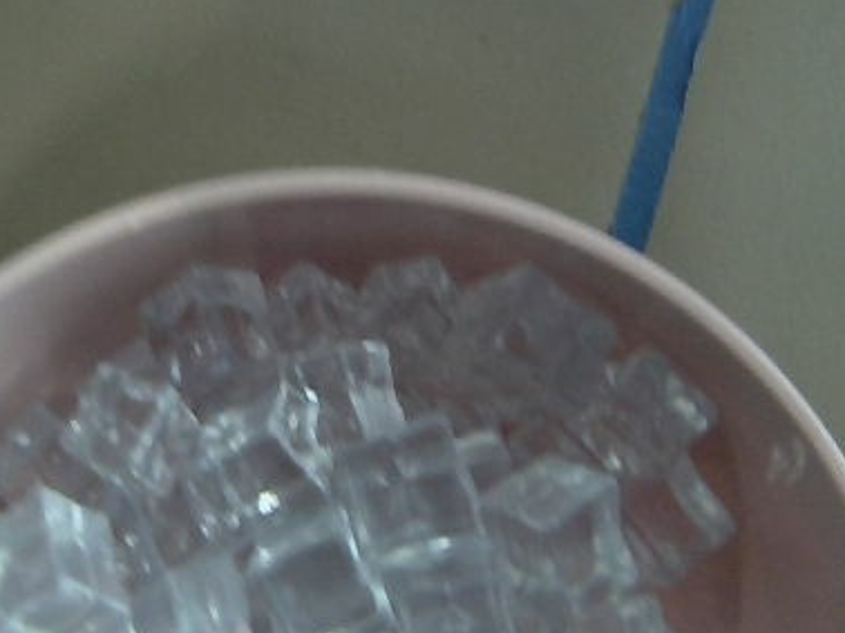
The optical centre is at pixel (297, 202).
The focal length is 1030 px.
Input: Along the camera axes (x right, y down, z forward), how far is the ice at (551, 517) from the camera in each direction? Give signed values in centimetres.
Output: (5.1, 6.4, 20.9)
